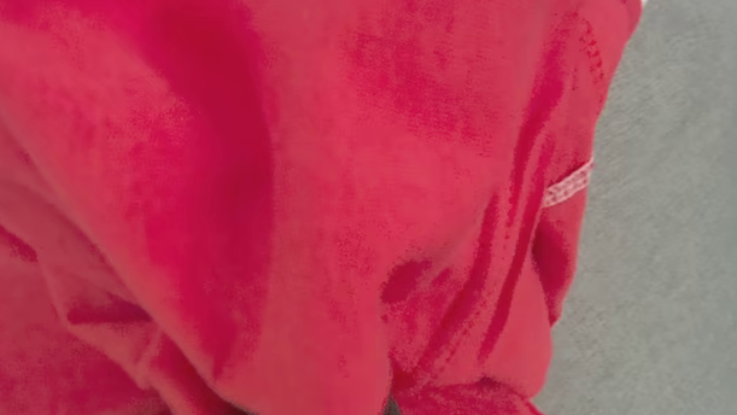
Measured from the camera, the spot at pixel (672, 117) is 10.1 in away.
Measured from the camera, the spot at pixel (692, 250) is 10.0 in away.
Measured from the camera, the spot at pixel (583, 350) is 8.5 in away.
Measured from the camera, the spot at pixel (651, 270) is 9.4 in away.
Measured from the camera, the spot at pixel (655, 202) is 9.6 in away.
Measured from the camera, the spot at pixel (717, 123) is 10.7 in away.
